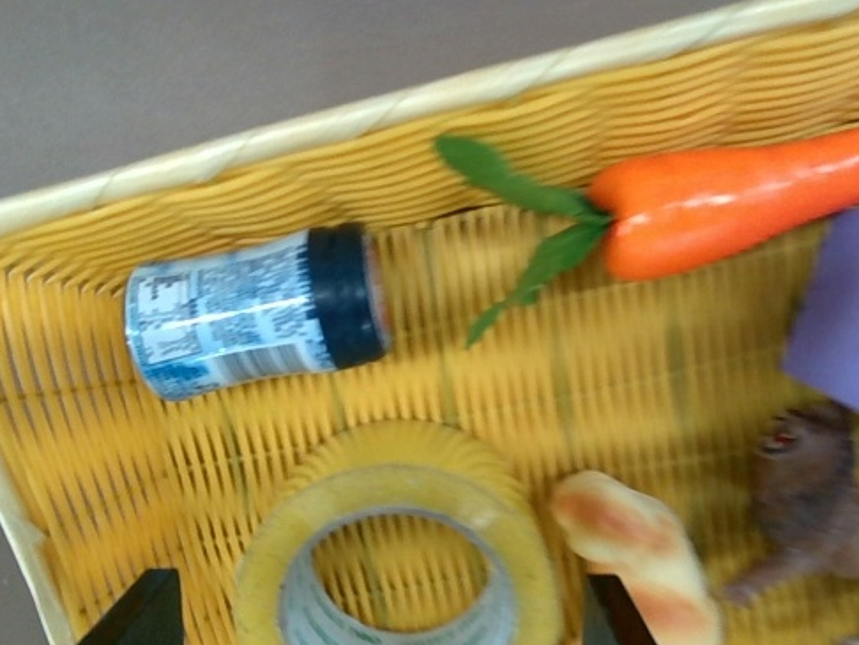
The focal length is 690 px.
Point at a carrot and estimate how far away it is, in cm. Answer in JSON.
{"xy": [775, 188], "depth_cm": 21.9}
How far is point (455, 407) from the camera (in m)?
0.273
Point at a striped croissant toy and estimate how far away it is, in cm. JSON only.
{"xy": [637, 571], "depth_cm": 24.8}
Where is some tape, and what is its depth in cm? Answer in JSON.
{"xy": [400, 607], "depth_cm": 29.0}
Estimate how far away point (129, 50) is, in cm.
25.3
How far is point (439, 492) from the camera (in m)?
0.225
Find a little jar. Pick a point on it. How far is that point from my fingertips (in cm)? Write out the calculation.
Where the fingertips would meet: at (388, 589), depth ≈ 16.4 cm
Little jar: at (257, 311), depth ≈ 21.4 cm
Ahead = object depth - fingertip depth = 21.4 - 16.4 = 5.0 cm
Right of the fingertips ≈ -4.4 cm
Down from the fingertips ≈ -6.9 cm
Distance = √(ahead² + right² + down²) = √(5.0² + (-4.4)² + (-6.9)²) = 9.6 cm
